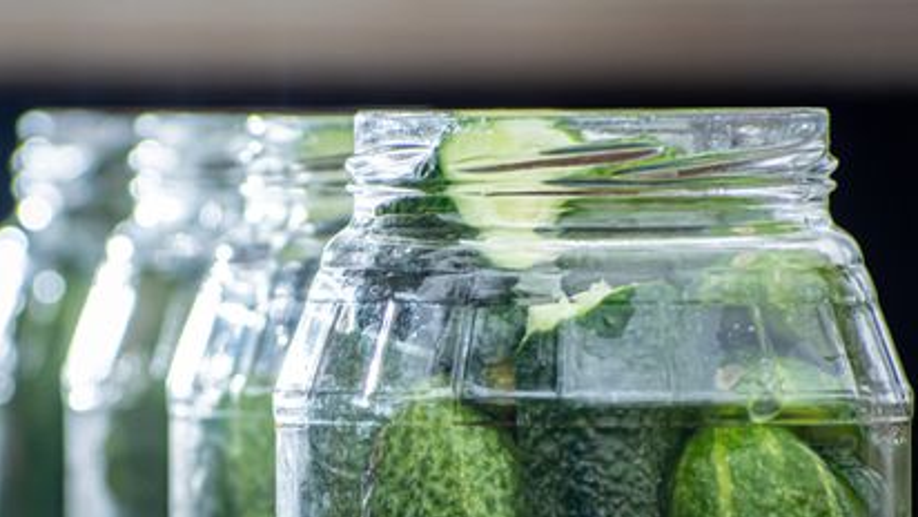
What's the length of the vector from the green cucumber seen at (593,471) to the jar neck seen at (591,172)? I need it in meters. Roughly is fine.
Answer:
0.05 meters.
Give me the range from the camera to the green cucumber seen at (593,471). I need it in meters. Roughly is fine.
Answer:
0.62 meters.
Looking at this photo, is the jar neck seen at (591,172) farther from the camera than the point at (342,128)? Yes or no?
Answer:
No.
